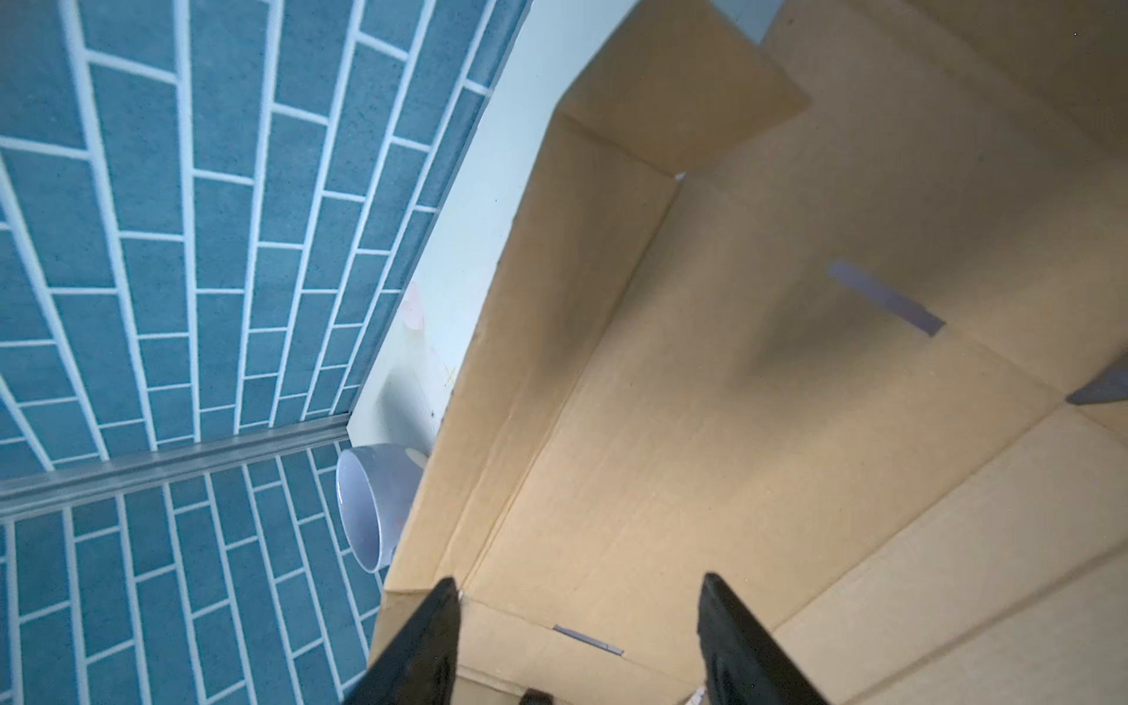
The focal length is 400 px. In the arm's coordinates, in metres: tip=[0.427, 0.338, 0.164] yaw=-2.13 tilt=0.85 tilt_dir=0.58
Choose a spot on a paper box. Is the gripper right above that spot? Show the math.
Paper box: pixel (732, 366)
Where the gripper would land: (719, 490)
Error right in the picture ~ 0.010 m
Error up in the picture ~ 0.046 m
Picture right, in the arm's axes = (cos(yaw), sin(yaw)) = (cos(-2.13), sin(-2.13)) = (-0.531, -0.848)
Picture up, in the arm's axes = (-sin(yaw), cos(yaw)) = (0.848, -0.531)
Move = error right * picture right + error up * picture up = 0.010 * (-0.531, -0.848) + 0.046 * (0.848, -0.531) = (0.034, -0.033) m
Goal = tip + move = (0.427, 0.338) + (0.034, -0.033) = (0.461, 0.305) m
Length of the move = sqrt(0.034**2 + (-0.033)**2) = 0.047 m
Lined up (within 0.02 m)? 0.047 >= 0.02, so no
